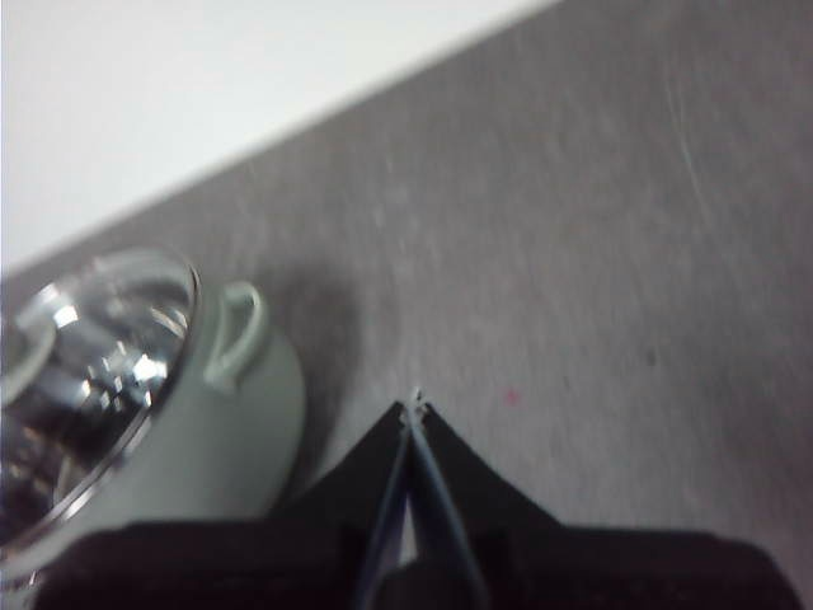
Along the approach direction, how far is the pot at pixel 161,394 past the fingertips? 16.5 centimeters
Left or right: where is the pot at pixel 161,394 relative to the jaws? left
